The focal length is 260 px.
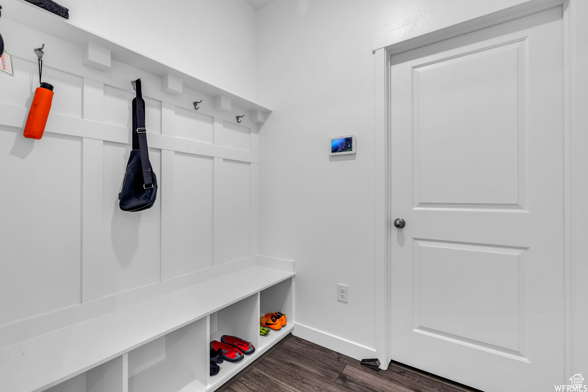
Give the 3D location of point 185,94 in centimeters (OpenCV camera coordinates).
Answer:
(-70, -65, 171)

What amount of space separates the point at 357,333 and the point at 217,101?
73.0 inches

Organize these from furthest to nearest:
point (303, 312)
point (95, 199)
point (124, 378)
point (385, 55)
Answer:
point (303, 312)
point (385, 55)
point (95, 199)
point (124, 378)

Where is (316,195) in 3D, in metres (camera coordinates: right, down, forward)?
(0.17, -0.01, 1.95)

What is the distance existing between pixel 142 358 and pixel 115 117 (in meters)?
1.34

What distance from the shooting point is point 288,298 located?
2053 millimetres

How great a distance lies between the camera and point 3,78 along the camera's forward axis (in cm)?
107

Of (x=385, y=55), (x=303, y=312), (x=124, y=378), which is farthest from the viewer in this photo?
(x=303, y=312)

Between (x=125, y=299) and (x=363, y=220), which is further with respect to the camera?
(x=363, y=220)

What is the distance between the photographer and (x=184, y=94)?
1.71 m

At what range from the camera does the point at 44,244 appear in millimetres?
1171

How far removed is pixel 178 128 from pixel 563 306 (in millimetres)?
2278

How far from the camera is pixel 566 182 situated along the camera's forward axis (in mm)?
1248

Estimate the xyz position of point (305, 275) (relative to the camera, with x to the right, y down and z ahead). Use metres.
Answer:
(0.09, 0.60, 2.00)

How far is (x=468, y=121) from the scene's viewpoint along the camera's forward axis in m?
1.48

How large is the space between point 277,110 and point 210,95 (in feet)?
1.79

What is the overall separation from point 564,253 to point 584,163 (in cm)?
43

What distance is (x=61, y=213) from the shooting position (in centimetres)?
122

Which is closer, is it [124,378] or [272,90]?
[124,378]

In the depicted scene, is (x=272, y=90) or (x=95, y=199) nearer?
(x=95, y=199)

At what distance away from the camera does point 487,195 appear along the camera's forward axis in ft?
4.71

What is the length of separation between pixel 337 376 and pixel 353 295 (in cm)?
47

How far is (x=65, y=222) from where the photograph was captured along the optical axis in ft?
4.03
